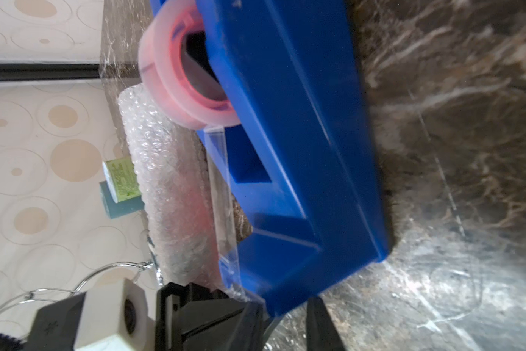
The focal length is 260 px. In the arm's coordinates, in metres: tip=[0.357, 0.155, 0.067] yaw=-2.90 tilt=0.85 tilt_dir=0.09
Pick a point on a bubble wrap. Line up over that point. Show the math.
Bubble wrap: at (159, 160)
Where the gripper would land: (287, 311)
Offset right in the image ≈ -0.194 m
Offset up in the image ≈ 0.002 m
Image right, in the arm's axes = (cos(yaw), sin(yaw)) = (cos(-2.90), sin(-2.90)) = (-0.971, -0.239)
Image up, in the arm's axes = (-sin(yaw), cos(yaw)) = (0.239, -0.971)
Move = offset right × image right + offset up × image up = -0.194 × (-0.971, -0.239) + 0.002 × (0.239, -0.971) = (0.189, 0.044) m
New position = tip + move = (0.357, 0.155) + (0.189, 0.044) = (0.546, 0.199) m
Length of the move = √(0.189² + 0.044²) = 0.194 m
Lined up before moving (within 0.02 m)? 0.194 ≥ 0.02, so no
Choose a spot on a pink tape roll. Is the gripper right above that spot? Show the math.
Pink tape roll: at (174, 69)
Where the gripper would land: (287, 311)
Offset right in the image ≈ -0.041 m
Offset up in the image ≈ 0.078 m
Image right, in the arm's axes = (cos(yaw), sin(yaw)) = (cos(-2.90), sin(-2.90)) = (-0.971, -0.239)
Image up, in the arm's axes = (-sin(yaw), cos(yaw)) = (0.239, -0.971)
Move = offset right × image right + offset up × image up = -0.041 × (-0.971, -0.239) + 0.078 × (0.239, -0.971) = (0.058, -0.066) m
New position = tip + move = (0.357, 0.155) + (0.058, -0.066) = (0.415, 0.089) m
Length of the move = √(0.058² + (-0.066)²) = 0.088 m
Lined up (within 0.02 m)? 0.088 ≥ 0.02, so no
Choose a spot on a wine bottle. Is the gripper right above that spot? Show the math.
Wine bottle: at (194, 211)
Where the gripper would land: (287, 311)
Offset right in the image ≈ -0.171 m
Offset up in the image ≈ -0.047 m, ignoring height (the point only appears above the landing spot because of the viewpoint)
Image right, in the arm's axes = (cos(yaw), sin(yaw)) = (cos(-2.90), sin(-2.90)) = (-0.971, -0.239)
Image up, in the arm's axes = (-sin(yaw), cos(yaw)) = (0.239, -0.971)
Move = offset right × image right + offset up × image up = -0.171 × (-0.971, -0.239) + (-0.047) × (0.239, -0.971) = (0.155, 0.087) m
New position = tip + move = (0.357, 0.155) + (0.155, 0.087) = (0.512, 0.242) m
Length of the move = √(0.155² + 0.087²) = 0.178 m
Lined up (within 0.02 m)? 0.178 ≥ 0.02, so no
